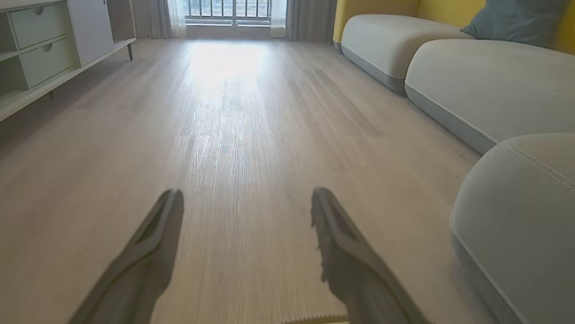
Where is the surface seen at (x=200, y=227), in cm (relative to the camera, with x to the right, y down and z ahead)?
(-23.1, 17.5, 85.1)

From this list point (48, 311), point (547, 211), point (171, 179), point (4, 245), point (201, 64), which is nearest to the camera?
point (547, 211)

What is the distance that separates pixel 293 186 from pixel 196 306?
0.50 meters

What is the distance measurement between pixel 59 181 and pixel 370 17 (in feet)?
7.36

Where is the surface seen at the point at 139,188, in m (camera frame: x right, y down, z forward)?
(-0.461, 0.083, 0.979)

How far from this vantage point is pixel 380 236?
88.4cm

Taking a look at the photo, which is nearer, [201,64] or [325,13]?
[201,64]

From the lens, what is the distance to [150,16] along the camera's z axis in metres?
3.07

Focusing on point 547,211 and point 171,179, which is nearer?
point 547,211

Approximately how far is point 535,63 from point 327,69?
1.39m

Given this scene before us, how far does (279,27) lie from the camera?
345.6 centimetres

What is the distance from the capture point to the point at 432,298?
726 millimetres

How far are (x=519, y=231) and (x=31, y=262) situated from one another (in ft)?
3.27

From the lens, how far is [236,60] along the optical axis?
2.51 meters

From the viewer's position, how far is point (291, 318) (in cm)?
64.4

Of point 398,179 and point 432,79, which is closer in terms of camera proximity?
point 398,179

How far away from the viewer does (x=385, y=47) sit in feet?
6.43

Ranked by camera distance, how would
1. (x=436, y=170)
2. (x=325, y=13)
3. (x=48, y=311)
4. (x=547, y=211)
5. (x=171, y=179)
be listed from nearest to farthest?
(x=547, y=211)
(x=48, y=311)
(x=171, y=179)
(x=436, y=170)
(x=325, y=13)

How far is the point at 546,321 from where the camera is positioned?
513 millimetres

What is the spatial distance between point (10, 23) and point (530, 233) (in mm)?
1535

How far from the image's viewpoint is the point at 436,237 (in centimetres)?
89.9

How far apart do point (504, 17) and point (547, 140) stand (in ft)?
4.45

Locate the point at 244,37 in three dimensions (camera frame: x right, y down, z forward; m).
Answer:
(-0.458, -1.318, 3.412)
